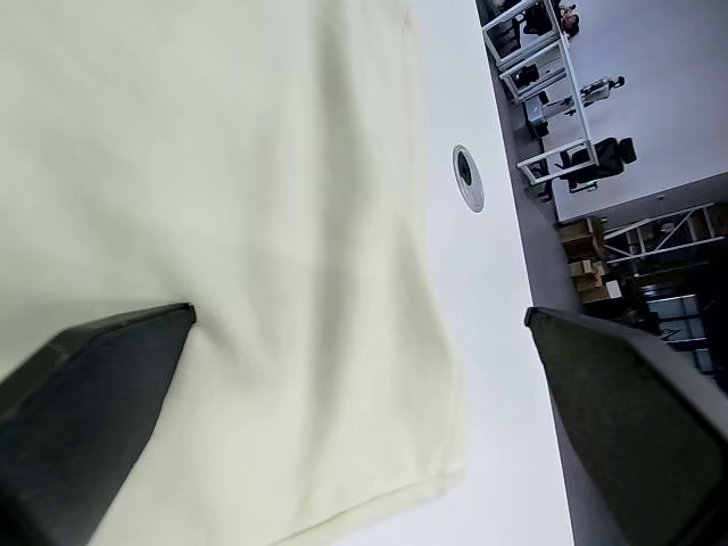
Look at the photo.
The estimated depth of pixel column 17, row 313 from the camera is 68 mm.
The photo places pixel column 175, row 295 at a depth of 93 mm.
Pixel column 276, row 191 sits 124 mm from the camera.
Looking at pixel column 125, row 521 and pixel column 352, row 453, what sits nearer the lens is pixel column 125, row 521.
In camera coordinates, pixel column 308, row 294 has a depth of 127 mm.
